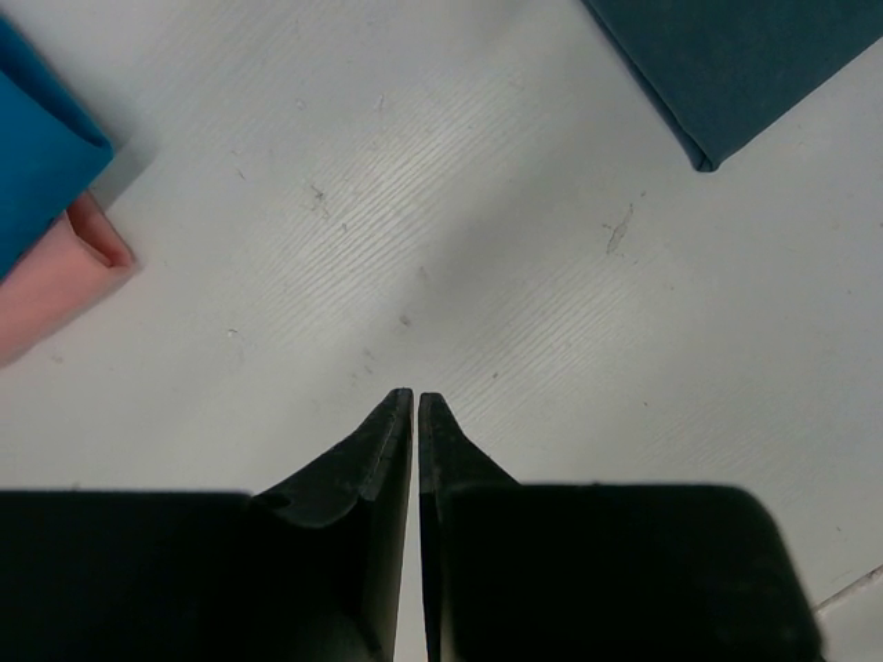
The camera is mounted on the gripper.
distance from fingertips to the teal t-shirt near (x=33, y=152)?
Answer:
22.5 centimetres
Left or right: where is the pink t-shirt near (x=57, y=283) relative to the jaws?
Answer:
left
Could you estimate how far the pink t-shirt near (x=57, y=283) is from the camera?
Answer:
28.0 centimetres
